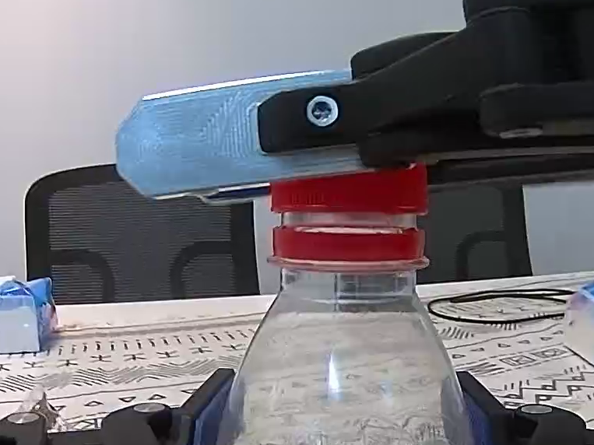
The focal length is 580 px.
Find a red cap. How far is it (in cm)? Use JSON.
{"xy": [402, 190], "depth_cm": 11.4}
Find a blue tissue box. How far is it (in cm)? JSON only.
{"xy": [12, 317], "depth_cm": 62.2}
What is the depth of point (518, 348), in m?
0.647
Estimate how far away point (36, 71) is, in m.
1.598
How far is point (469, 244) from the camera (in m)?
1.352
